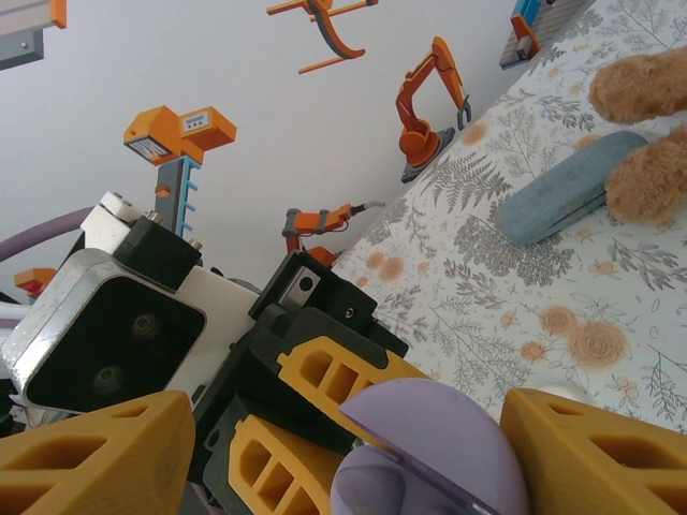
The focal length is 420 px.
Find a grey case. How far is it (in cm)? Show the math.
Location: (569, 192)
Edges: (559, 163), (590, 212)
Apparent size = √((590 - 559)² + (212 - 163)²) = 58 px
Real size ≈ 6.3 cm
Distance from the camera = focal length · real size / apparent size = 420 · 6.3 / 58 = 45.6 cm
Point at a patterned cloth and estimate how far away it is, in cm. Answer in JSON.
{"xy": [581, 313], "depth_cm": 40.0}
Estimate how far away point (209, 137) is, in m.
0.606
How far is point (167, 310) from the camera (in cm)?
12.9
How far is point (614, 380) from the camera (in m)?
0.353
